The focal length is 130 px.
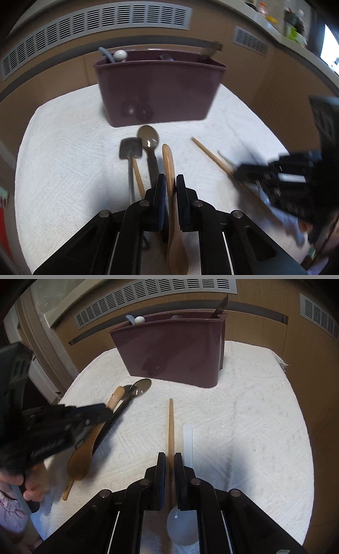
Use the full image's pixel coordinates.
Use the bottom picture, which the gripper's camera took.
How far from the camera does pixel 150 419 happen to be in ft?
0.559

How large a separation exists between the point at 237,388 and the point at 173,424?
0.113 meters

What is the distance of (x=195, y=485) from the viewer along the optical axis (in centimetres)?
7.3

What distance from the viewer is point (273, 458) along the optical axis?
0.349ft

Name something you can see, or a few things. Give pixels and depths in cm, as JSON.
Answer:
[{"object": "white cloth", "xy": [243, 410], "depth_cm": 15.0}, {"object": "white plastic spoon", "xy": [187, 439], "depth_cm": 14.4}, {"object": "wooden stick", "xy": [170, 418], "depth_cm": 16.5}]

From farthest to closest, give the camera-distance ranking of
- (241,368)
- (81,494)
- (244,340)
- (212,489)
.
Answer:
(244,340) → (241,368) → (81,494) → (212,489)

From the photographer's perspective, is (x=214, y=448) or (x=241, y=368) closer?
(x=214, y=448)

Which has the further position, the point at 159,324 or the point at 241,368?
the point at 241,368

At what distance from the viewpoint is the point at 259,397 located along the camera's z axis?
0.157 m

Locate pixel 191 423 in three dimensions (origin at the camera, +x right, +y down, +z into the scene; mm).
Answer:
(27, 1, 155)

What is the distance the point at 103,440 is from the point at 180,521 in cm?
14.1

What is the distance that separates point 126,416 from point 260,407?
192 mm

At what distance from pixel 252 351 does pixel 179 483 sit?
333 millimetres

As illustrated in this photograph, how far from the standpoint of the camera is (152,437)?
154 mm

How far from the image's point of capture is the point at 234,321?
0.756 ft

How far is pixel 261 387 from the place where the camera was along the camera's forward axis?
0.165m

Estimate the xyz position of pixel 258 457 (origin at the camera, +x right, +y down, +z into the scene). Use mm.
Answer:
(97, 37, 113)

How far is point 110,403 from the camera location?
0.513 feet
